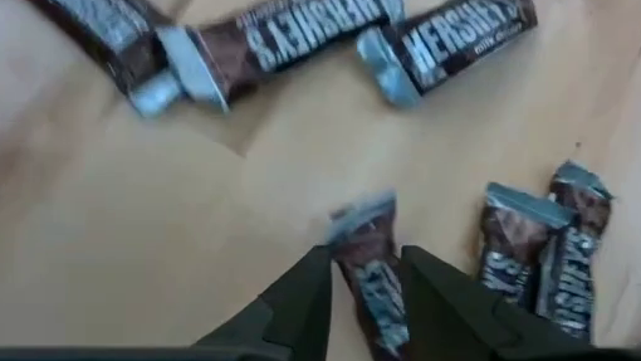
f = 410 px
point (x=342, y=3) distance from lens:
14.4 cm.
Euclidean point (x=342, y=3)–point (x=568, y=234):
12.2 cm.
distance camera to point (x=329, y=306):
9.4 cm.
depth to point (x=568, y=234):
15.4 cm.
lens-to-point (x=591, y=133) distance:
17.7 cm.
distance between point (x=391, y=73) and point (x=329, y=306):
9.0 cm.
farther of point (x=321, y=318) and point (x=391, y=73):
Point (x=391, y=73).
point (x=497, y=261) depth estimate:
14.9 cm.
